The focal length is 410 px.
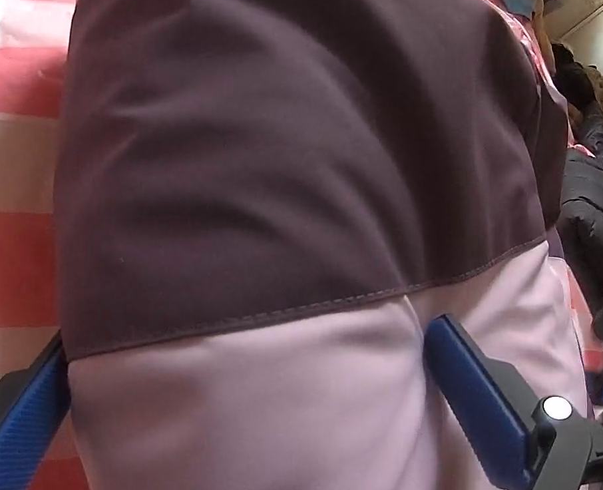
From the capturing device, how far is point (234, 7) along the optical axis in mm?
93

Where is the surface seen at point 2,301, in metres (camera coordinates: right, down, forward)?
(-0.116, 0.025, 0.127)

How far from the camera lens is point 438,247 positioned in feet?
0.41

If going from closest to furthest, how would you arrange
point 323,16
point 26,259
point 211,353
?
point 211,353 → point 323,16 → point 26,259

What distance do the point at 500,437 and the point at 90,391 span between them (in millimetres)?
94

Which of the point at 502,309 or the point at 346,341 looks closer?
the point at 346,341

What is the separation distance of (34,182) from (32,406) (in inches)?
4.68

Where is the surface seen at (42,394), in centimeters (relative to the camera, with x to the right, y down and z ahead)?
(-6.0, 3.7, 7.8)

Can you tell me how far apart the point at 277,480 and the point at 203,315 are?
38mm

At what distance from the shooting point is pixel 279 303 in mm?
85

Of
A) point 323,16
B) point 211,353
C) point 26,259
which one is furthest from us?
point 26,259

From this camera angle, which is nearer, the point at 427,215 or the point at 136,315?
the point at 136,315

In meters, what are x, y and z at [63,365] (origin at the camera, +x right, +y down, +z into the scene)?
(-0.060, 0.033, 0.089)

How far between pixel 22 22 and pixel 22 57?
0.04 metres

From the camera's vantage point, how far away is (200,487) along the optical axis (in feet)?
0.24

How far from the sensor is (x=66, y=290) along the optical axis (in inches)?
3.37

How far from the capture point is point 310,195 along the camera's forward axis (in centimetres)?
9.1

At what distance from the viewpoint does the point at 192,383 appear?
0.08 meters

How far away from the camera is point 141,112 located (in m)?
0.08

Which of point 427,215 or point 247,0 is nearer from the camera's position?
point 247,0

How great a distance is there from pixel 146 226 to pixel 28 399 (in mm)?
49

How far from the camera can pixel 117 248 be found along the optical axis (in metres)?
0.08
